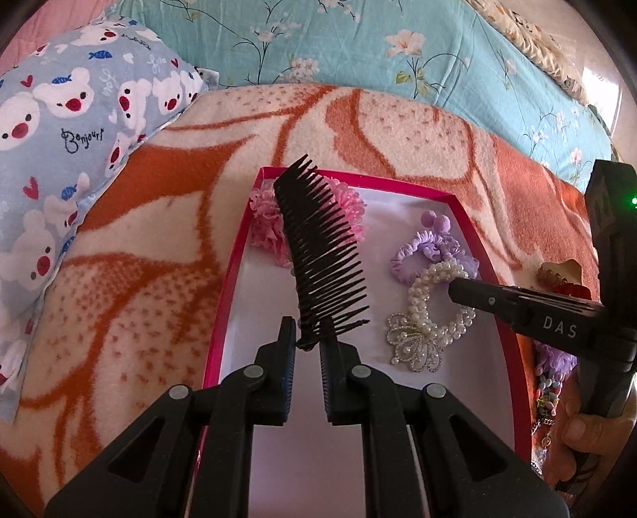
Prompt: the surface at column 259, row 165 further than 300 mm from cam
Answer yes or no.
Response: No.

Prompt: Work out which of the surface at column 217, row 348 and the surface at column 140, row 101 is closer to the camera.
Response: The surface at column 217, row 348.

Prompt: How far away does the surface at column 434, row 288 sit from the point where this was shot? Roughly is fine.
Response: 168 mm.

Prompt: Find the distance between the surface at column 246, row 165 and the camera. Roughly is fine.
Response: 253 mm.

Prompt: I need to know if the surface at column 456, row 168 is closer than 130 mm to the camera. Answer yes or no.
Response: No.

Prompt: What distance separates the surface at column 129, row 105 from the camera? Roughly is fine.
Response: 192 mm.

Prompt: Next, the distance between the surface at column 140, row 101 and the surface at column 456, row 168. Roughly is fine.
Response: 449 mm.

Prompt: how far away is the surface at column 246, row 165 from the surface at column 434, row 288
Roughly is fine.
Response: 224 mm.

